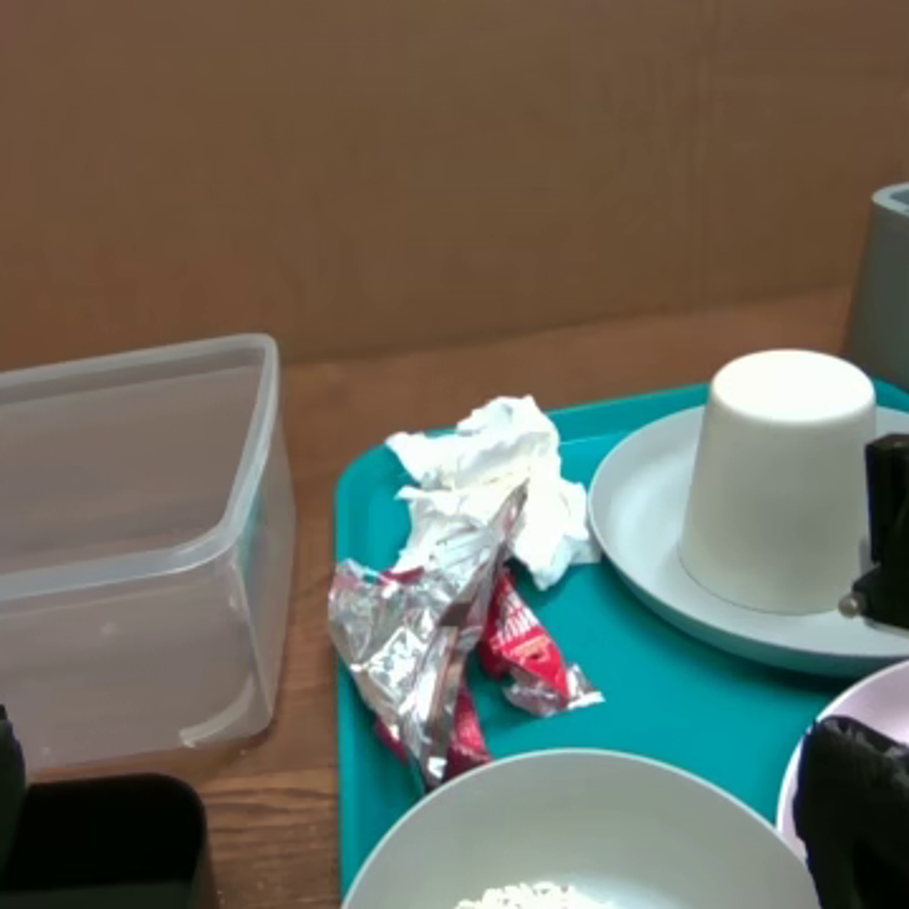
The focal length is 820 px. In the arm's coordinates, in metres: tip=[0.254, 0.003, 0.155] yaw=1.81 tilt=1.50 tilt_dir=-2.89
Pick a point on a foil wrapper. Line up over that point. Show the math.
Foil wrapper: at (405, 614)
Spot straight below the gripper: below the image
Gap right in the image ≈ -0.018 m
Gap up in the image ≈ 0.160 m
Image right, in the arm's axes = (cos(yaw), sin(yaw)) = (cos(1.81), sin(1.81)) = (-0.237, 0.972)
Image up, in the arm's axes = (-sin(yaw), cos(yaw)) = (-0.972, -0.237)
Move = gap right * image right + gap up * image up = -0.018 * (-0.237, 0.972) + 0.160 * (-0.972, -0.237) = (-0.151, -0.055) m
New position = tip + move = (0.254, 0.003) + (-0.151, -0.055) = (0.103, -0.052) m
Distance to move = sqrt((-0.151)^2 + (-0.055)^2) = 0.161 m
Already lined up (within 0.02 m)? 0.161 >= 0.02, so no
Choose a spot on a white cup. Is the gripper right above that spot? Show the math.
White cup: at (776, 516)
Spot straight below the gripper: below the image
Gap right in the image ≈ 0.120 m
Gap up in the image ≈ 0.186 m
Image right, in the arm's axes = (cos(yaw), sin(yaw)) = (cos(1.81), sin(1.81)) = (-0.237, 0.972)
Image up, in the arm's axes = (-sin(yaw), cos(yaw)) = (-0.972, -0.237)
Move = gap right * image right + gap up * image up = 0.120 * (-0.237, 0.972) + 0.186 * (-0.972, -0.237) = (-0.209, 0.073) m
New position = tip + move = (0.254, 0.003) + (-0.209, 0.073) = (0.045, 0.076) m
Distance to move = sqrt((-0.209)^2 + 0.073^2) = 0.221 m
Lined up (within 0.02 m)? 0.221 >= 0.02, so no
